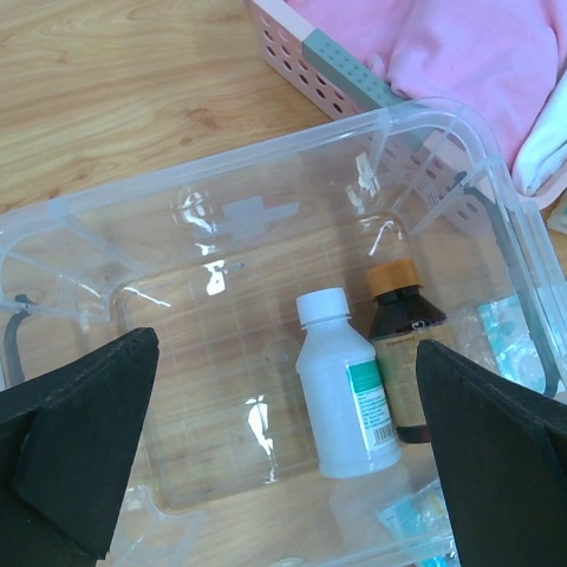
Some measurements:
How far is the pink basket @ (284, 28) from where the fingertips are?
A) 8.3 cm
B) 12.2 cm
C) 26.1 cm
D) 17.8 cm
Answer: D
Along the gripper's axis, how far is the brown bottle ahead of the jaws?
A) 6.8 cm
B) 4.3 cm
C) 2.7 cm
Answer: A
Tell me if the brown bottle is further right than the fingers.
A) No
B) Yes
Answer: B
